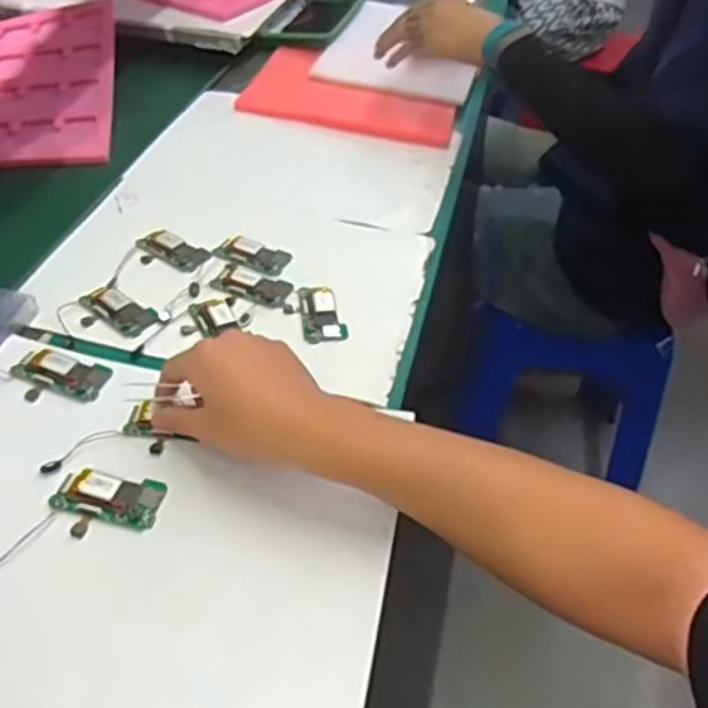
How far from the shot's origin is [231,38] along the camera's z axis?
3.346 ft

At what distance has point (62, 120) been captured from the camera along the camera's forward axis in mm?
895

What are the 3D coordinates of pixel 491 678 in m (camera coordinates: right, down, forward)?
(0.239, 0.564, 1.323)

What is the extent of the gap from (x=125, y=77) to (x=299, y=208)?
0.414 metres

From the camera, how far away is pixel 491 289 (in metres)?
1.096

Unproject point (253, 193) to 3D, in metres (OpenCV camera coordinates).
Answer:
(-0.110, -0.176, 0.793)

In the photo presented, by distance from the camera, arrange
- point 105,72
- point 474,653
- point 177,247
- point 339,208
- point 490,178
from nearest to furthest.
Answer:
point 177,247 < point 339,208 < point 105,72 < point 490,178 < point 474,653

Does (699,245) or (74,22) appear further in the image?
(74,22)

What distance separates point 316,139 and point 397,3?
47.5cm

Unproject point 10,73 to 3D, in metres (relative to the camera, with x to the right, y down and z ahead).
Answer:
(-0.463, -0.378, 0.955)

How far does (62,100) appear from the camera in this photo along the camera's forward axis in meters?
0.927

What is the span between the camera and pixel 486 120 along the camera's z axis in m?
1.104

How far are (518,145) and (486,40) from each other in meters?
0.293

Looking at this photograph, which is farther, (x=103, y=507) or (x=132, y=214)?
(x=132, y=214)

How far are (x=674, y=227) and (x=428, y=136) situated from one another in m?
0.320

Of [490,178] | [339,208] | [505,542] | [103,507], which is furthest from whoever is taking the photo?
[490,178]

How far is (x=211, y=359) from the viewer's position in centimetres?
50.9

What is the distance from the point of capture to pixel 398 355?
0.629 metres

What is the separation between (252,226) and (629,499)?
460 mm

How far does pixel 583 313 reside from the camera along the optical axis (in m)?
1.049

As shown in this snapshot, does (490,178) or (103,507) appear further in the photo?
(490,178)

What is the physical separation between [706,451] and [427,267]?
102.9 centimetres

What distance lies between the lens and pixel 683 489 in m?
1.491
